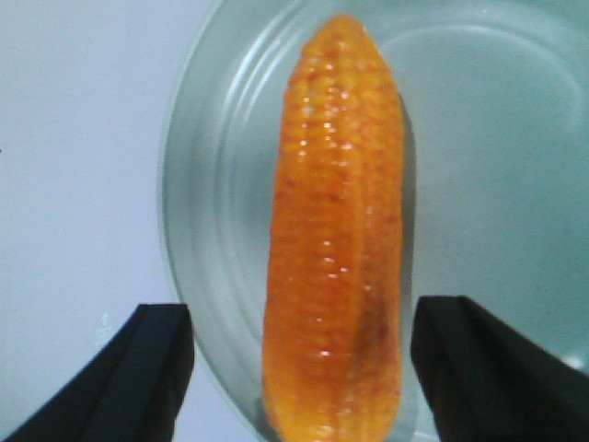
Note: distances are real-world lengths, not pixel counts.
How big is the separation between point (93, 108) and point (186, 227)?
10.4cm

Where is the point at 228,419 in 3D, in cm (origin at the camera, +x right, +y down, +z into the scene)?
(-2.9, 9.6, 21.1)

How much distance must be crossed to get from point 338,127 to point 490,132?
2.03 inches

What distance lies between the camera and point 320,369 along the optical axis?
0.13 meters

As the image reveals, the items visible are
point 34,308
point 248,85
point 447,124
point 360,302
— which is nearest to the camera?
point 360,302

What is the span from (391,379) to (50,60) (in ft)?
0.80

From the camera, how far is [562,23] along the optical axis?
13.1 cm

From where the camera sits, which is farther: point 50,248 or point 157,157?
point 50,248

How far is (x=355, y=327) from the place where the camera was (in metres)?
0.13

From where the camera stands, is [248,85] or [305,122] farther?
[248,85]

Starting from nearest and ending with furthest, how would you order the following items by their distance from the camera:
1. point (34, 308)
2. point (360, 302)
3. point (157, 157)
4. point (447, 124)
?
point (360, 302)
point (447, 124)
point (157, 157)
point (34, 308)

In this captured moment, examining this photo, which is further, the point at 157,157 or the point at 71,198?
the point at 71,198

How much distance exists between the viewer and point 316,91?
0.13 meters

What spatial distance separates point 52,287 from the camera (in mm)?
266

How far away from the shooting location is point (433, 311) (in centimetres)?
11.0

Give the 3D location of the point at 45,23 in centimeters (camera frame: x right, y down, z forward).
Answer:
(-13.8, -10.5, 25.6)

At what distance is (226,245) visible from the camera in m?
0.19

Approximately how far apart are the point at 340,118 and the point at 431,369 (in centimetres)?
6.9

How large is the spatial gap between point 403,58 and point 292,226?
70mm

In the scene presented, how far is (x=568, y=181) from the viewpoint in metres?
0.13

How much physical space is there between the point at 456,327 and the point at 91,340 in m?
0.21

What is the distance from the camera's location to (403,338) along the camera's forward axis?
0.16 meters

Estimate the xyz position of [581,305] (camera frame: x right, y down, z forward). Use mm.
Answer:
(85, 28, 135)
